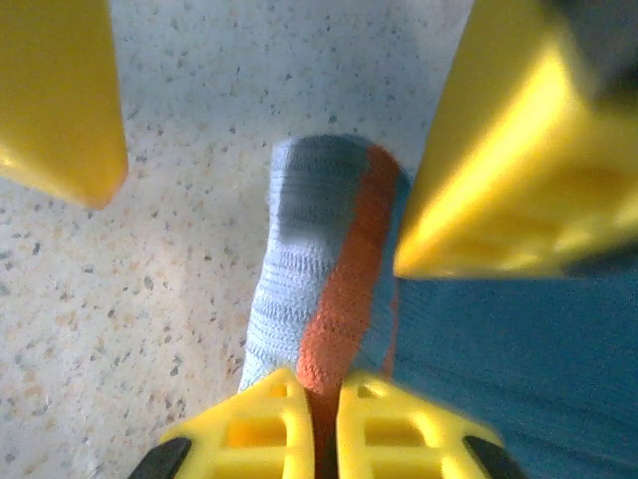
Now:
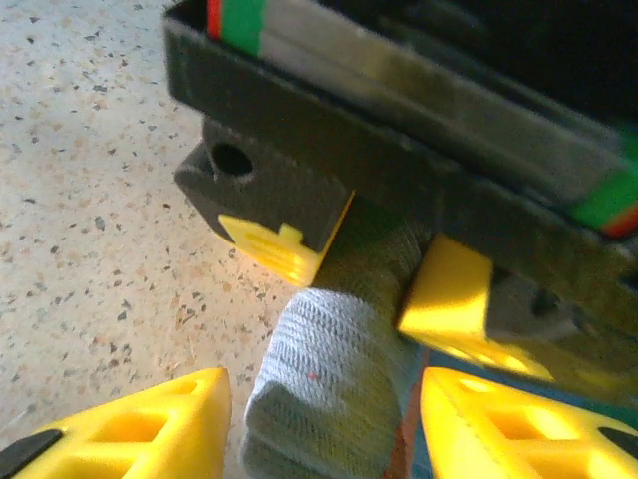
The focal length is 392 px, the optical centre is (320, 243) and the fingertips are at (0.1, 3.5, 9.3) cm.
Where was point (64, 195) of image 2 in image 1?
[116, 261]
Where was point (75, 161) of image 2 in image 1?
[124, 229]
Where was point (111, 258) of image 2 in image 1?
[161, 316]
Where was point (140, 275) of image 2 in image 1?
[188, 329]
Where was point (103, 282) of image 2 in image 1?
[155, 340]
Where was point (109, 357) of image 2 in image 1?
[165, 413]
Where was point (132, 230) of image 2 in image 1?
[178, 286]
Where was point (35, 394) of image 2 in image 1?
[101, 455]
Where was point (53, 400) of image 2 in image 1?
[117, 460]
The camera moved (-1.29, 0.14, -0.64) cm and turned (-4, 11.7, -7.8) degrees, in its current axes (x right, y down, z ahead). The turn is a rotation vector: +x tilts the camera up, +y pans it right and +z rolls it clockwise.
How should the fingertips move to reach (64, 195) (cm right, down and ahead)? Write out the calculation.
In image 1: (116, 261)
Lens distortion: small
Corrected for the turn = (116, 261) rotated by (4, -11.7, 7.8) degrees = (1, 196)
Shift in x = 1 - 64 = -63 px
Pixels from centre = 1 - 320 = -319 px
Depth = (focal length * move right - pixels from centre * move ahead) / shift = (392 * (-1.29) - (-319) * (-0.64)) / (-63) = (-505.68 - 204.16) / (-63) = -709.84 / (-63) = 11.3 cm
Right of the camera = (x - centre x) * depth / focal length = (64 - 320) * 11.3 / 392 = -7.4 cm
Down from the camera = (y - centre y) * depth / focal length = (195 - 243) * 11.3 / 392 = -1.4 cm
From the fingertips = (right, down, depth) - fingertips = (-7.4, -1.4, 11.3) - (0.1, 3.5, 9.3) = (-7.5, -4.9, 2.0) cm
If I closed now, would that point be between the fingertips? no
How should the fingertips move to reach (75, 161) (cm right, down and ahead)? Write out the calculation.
In image 1: (124, 229)
Lens distortion: small
Corrected for the turn = (124, 229) rotated by (4, -11.7, 7.8) degrees = (15, 161)
Shift in x = 15 - 75 = -60 px
Pixels from centre = 15 - 320 = -305 px
Depth = (focal length * move right - pixels from centre * move ahead) / shift = (392 * (-1.29) - (-305) * (-0.64)) / (-60) = (-505.68 - 195.2) / (-60) = -700.88 / (-60) = 11.7 cm
Right of the camera = (x - centre x) * depth / focal length = (75 - 320) * 11.7 / 392 = -7.3 cm
Down from the camera = (y - centre y) * depth / focal length = (161 - 243) * 11.7 / 392 = -2.4 cm
From the fingertips = (right, down, depth) - fingertips = (-7.3, -2.4, 11.7) - (0.1, 3.5, 9.3) = (-7.4, -5.9, 2.4) cm
If I closed now, would that point be between the fingertips? no
